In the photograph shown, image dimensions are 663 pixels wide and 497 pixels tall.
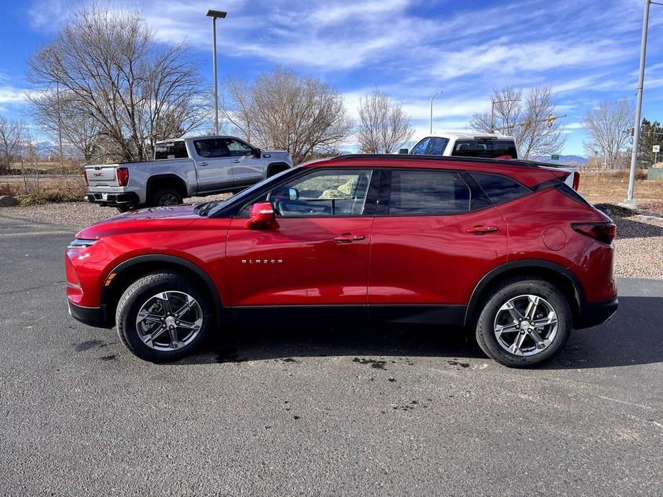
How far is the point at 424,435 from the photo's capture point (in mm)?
2895

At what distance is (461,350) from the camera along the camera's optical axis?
4.23 m

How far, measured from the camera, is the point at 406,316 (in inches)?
150

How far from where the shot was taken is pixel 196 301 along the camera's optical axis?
378 centimetres

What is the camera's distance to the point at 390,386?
3518 millimetres

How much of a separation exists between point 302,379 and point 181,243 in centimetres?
142

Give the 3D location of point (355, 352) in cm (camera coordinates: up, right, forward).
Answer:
(-92, 22, 413)

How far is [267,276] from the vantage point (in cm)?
373

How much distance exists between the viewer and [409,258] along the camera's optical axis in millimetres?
3732

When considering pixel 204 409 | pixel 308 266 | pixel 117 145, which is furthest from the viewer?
pixel 117 145

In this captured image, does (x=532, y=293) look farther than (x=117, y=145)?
No

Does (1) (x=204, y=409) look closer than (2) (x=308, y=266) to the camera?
Yes

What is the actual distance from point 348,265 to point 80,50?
17461 mm

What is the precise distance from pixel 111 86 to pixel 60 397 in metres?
16.9

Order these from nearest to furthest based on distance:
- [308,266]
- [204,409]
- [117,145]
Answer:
[204,409] < [308,266] < [117,145]

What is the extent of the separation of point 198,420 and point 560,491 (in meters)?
2.14

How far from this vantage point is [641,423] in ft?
10.1

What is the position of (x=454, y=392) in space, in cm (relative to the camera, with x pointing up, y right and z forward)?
(-106, 90, 344)

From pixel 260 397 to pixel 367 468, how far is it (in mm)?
1033

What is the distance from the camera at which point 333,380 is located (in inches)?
142

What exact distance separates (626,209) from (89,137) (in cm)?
1870

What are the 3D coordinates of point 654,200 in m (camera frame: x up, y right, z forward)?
(2.05, 13.86, 20.06)

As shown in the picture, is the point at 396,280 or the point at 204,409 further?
the point at 396,280
